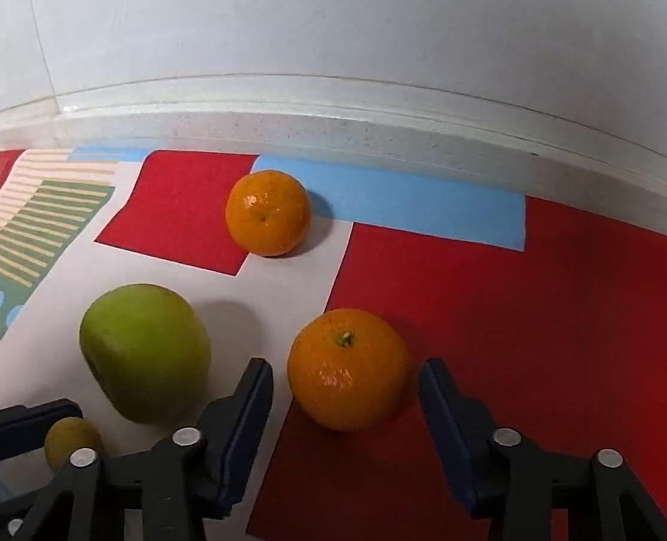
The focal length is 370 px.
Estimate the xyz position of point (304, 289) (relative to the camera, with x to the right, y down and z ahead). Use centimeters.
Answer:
(-1.3, 0.9, 16.7)

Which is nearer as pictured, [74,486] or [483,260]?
[74,486]

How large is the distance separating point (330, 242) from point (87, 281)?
0.14 m

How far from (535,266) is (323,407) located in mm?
122

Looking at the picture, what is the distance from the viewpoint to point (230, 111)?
207 millimetres

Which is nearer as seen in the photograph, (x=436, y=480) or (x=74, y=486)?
(x=74, y=486)

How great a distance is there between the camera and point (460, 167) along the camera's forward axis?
0.624ft

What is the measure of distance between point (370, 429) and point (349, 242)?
9.3cm

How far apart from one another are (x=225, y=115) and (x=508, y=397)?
8.54 inches

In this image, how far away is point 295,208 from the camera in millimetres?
162

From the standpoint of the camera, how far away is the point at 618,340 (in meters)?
0.13

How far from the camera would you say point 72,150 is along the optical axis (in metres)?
0.26

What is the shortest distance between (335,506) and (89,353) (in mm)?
97

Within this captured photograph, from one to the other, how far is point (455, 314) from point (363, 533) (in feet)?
0.31

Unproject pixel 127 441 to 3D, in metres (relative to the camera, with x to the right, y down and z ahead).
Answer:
(-0.081, 0.067, 0.117)

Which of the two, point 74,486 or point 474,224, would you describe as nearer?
point 74,486

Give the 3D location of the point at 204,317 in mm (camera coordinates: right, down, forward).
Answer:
(-58, 21, 157)

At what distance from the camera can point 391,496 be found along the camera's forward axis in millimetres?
106

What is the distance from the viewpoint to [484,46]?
0.15 metres

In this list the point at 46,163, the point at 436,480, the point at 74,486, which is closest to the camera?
the point at 74,486

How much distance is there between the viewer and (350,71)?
0.612 feet

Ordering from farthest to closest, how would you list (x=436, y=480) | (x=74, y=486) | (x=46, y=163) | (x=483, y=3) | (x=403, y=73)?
(x=46, y=163), (x=403, y=73), (x=483, y=3), (x=436, y=480), (x=74, y=486)

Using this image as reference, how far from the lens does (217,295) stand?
0.17 metres
